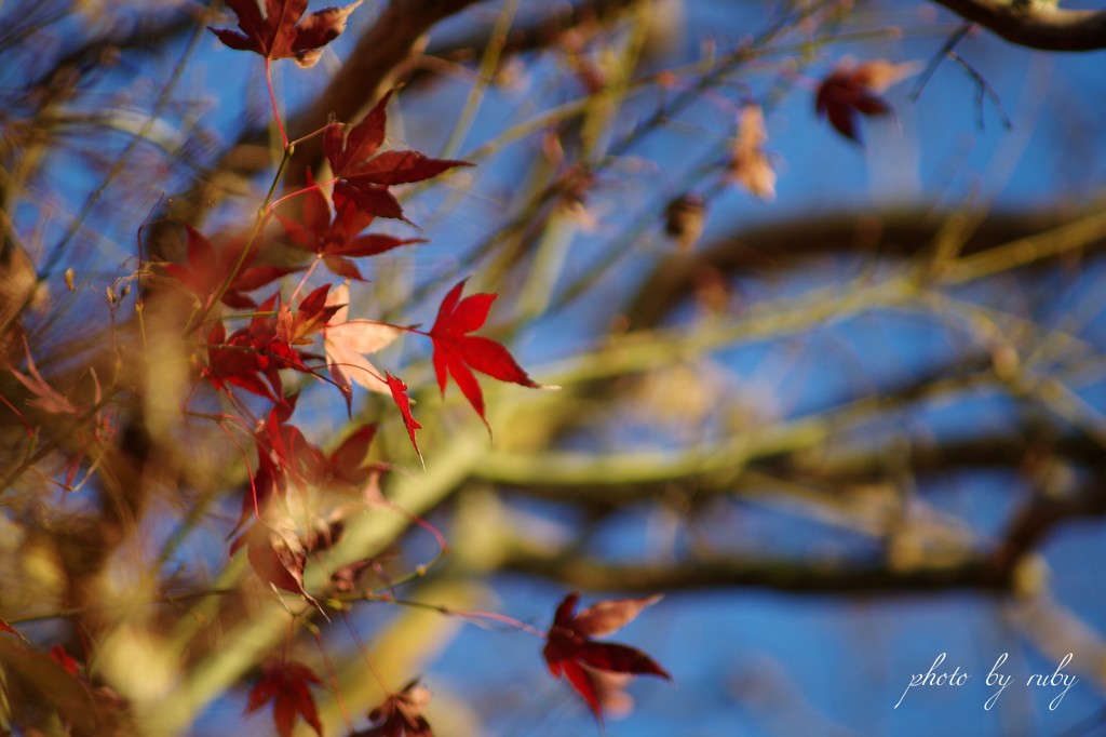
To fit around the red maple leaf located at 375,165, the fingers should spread 0.050 metres.
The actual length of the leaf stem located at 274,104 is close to 0.035 metres.
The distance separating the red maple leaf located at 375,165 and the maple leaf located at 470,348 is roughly 0.070 metres.
